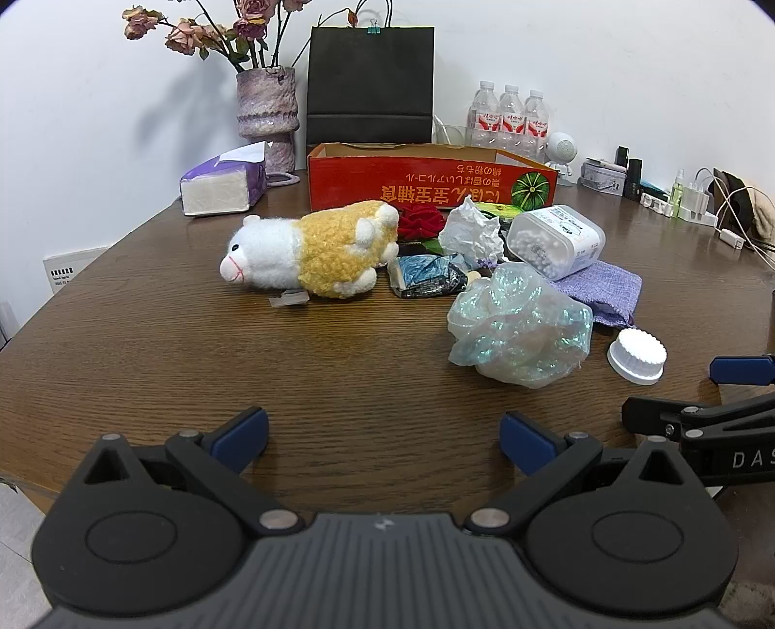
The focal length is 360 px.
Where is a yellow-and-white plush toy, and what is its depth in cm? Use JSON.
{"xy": [329, 252], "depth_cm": 22.0}
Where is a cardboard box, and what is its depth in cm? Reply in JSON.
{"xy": [440, 175], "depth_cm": 40.6}
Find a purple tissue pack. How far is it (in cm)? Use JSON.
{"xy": [230, 182], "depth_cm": 42.3}
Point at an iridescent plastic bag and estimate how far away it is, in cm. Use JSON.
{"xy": [523, 333], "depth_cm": 15.5}
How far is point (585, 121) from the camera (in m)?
0.734
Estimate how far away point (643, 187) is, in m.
0.730
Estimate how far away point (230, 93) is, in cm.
66.6
